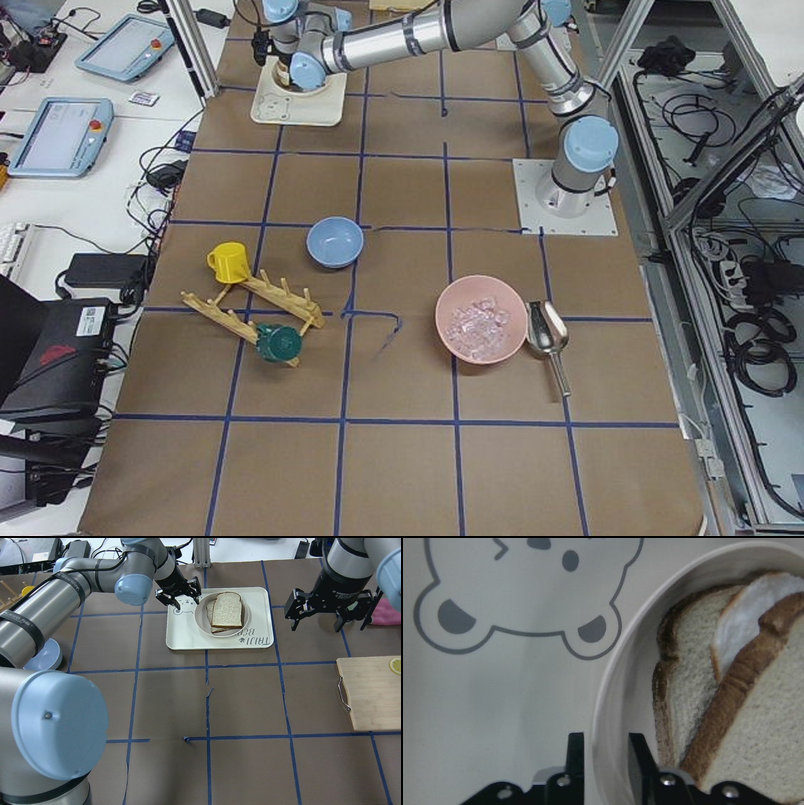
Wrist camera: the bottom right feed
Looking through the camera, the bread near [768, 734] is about 196 mm away.
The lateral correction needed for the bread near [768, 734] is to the right.
